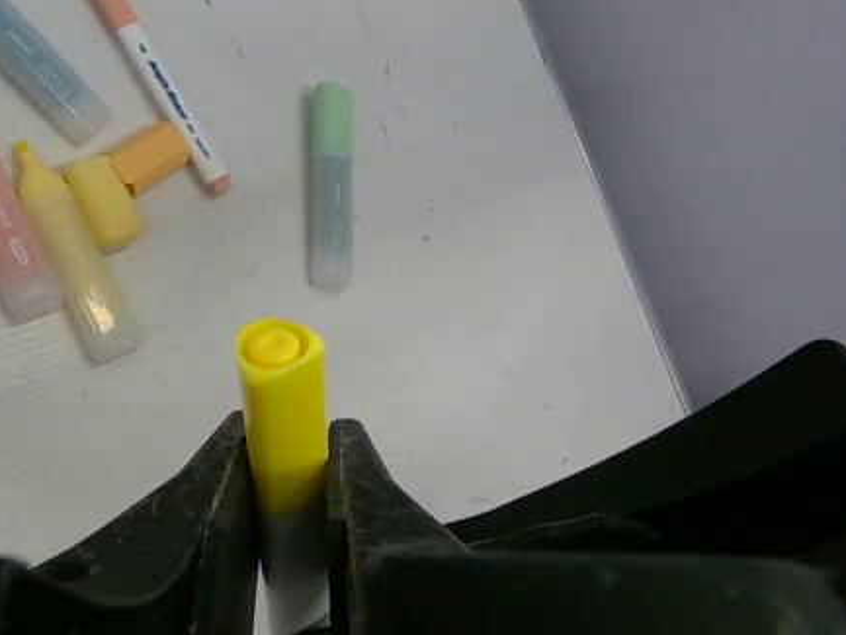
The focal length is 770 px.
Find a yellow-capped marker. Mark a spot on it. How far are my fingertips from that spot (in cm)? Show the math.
Where the fingertips would meet: at (297, 433), depth: about 14.9 cm
Yellow-capped marker: at (276, 350), depth: about 10.7 cm
Ahead = object depth - fingertip depth = 10.7 - 14.9 = -4.2 cm
Right of the fingertips: about -0.1 cm
Down from the fingertips: about -1.6 cm
Straight-line distance = sqrt(ahead^2 + right^2 + down^2) = sqrt((-4.2)^2 + (-0.1)^2 + (-1.6)^2) = 4.5 cm
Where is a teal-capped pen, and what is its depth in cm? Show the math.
Pixel: (333, 100)
Opposite edges: (331, 83), (331, 290)
Span in the image = 290 - 83 = 207 px
Real span: about 11.9 cm
Distance = focal length * real span / span in the image = 770 * 11.9 / 207 = 44.3 cm
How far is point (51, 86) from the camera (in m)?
0.343
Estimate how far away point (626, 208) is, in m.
0.633
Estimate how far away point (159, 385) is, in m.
0.359
